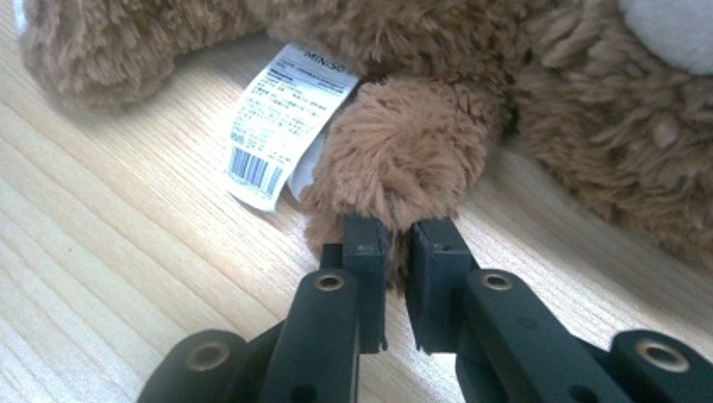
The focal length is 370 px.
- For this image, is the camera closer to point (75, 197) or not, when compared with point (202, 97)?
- Yes.
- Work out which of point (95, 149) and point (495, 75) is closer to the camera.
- Point (495, 75).
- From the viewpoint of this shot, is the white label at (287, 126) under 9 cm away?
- No.
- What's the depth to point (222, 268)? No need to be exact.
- 13 cm.
